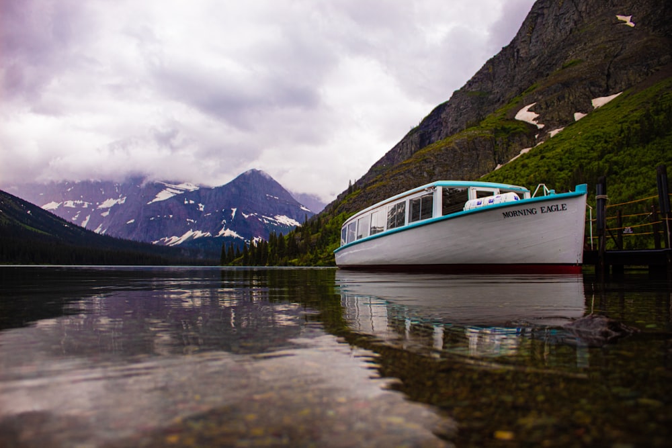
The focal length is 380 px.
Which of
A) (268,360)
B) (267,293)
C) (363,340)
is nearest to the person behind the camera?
(268,360)

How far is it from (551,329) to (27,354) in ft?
11.9

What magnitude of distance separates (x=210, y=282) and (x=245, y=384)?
1225 centimetres

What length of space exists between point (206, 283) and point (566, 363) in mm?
12020

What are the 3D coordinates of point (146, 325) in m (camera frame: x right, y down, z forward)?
(-1.72, 0.92, 3.46)

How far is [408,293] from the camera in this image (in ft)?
23.1

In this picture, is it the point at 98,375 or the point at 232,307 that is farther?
the point at 232,307

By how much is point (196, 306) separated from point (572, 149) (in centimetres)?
8516

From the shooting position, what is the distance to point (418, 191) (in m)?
18.8

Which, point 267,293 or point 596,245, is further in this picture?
point 596,245

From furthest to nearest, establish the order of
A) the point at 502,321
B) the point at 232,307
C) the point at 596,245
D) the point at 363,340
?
1. the point at 596,245
2. the point at 232,307
3. the point at 502,321
4. the point at 363,340

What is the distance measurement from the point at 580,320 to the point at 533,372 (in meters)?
1.52

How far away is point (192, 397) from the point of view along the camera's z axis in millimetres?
1521

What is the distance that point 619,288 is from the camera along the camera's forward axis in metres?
7.75

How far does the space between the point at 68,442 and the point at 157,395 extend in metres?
0.45

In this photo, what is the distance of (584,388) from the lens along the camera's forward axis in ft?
5.11

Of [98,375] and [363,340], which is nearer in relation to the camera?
[98,375]

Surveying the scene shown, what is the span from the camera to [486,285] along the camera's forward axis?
8.58 metres

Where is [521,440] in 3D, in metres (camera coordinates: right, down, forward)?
(0.53, 0.63, 1.11)

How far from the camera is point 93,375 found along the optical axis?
6.13 feet

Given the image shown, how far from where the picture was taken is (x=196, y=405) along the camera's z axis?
1429mm

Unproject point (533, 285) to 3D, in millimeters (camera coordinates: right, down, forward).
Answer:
(4448, 1374, 8617)

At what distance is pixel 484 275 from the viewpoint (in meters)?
14.9
